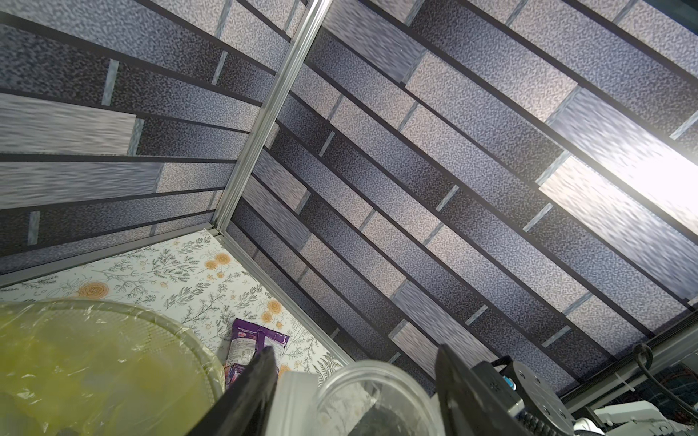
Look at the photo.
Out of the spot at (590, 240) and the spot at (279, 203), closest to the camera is the spot at (590, 240).
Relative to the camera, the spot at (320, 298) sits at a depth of 75 cm.
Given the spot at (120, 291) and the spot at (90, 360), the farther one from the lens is the spot at (120, 291).
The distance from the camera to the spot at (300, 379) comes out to 8 cm.
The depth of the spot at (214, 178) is 70 cm.
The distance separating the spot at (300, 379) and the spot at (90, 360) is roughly 27 cm.
